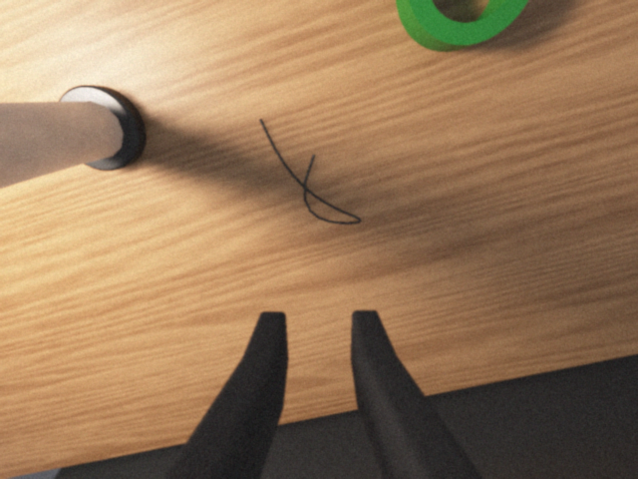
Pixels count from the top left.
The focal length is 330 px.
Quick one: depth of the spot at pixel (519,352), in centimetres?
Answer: approximately 48.4 centimetres
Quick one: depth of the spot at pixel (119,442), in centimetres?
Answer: approximately 58.6 centimetres
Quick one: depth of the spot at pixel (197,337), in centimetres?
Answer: approximately 48.9 centimetres
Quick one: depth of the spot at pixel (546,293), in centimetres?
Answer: approximately 44.4 centimetres
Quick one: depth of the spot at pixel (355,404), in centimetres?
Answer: approximately 53.4 centimetres
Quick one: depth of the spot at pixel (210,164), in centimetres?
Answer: approximately 38.8 centimetres
